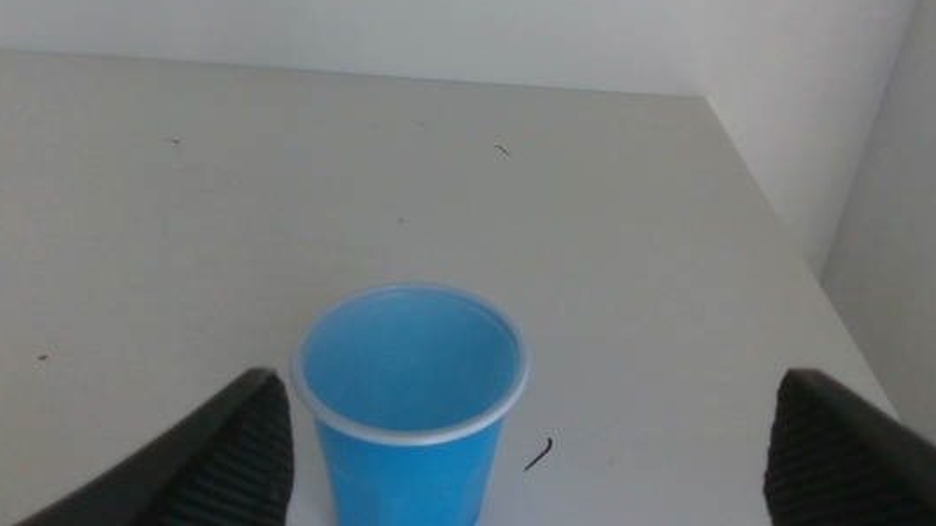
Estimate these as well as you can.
Align with the cup: left or right?
Options: left | right
-> left
How far is the cup from where the picture was taken?
Options: 0.279m | 0.167m
-> 0.279m
